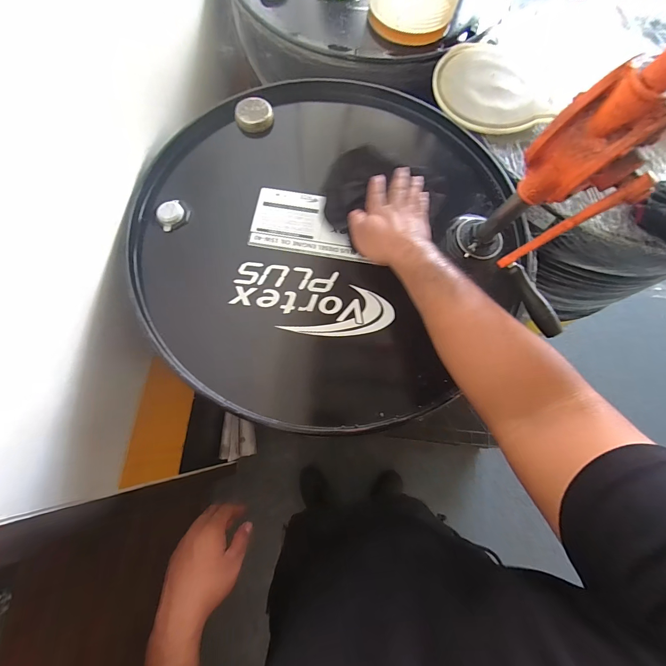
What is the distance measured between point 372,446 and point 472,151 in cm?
112.3

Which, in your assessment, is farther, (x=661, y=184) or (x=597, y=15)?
(x=597, y=15)

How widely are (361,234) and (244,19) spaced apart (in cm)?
61.2

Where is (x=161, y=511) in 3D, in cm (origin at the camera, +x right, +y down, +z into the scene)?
(-44.8, 46.5, 87.3)

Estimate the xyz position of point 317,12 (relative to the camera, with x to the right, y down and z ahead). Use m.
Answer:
(-0.032, -0.658, 0.687)

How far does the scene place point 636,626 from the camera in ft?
0.584

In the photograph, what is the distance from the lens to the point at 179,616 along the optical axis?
35.8 cm

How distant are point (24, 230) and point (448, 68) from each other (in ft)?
2.555

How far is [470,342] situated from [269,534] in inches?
52.53

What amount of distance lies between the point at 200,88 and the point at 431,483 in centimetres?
148.5

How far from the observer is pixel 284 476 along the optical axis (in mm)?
1430

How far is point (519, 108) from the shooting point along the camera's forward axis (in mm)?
573

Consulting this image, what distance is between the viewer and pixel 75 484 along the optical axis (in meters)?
0.457

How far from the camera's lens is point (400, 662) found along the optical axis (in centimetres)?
21.8

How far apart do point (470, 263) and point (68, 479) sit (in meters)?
0.640

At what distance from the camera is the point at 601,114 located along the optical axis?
28.6cm

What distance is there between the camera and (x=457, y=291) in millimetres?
358

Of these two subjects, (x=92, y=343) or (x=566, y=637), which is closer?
(x=566, y=637)

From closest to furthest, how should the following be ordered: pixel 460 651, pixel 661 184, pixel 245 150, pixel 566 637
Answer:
pixel 566 637
pixel 460 651
pixel 661 184
pixel 245 150

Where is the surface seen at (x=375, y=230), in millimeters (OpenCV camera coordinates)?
(55, -131, 429)

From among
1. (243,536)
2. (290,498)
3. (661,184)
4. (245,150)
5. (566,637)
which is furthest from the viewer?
(290,498)

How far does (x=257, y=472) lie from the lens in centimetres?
139.1

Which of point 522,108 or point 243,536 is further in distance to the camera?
point 522,108
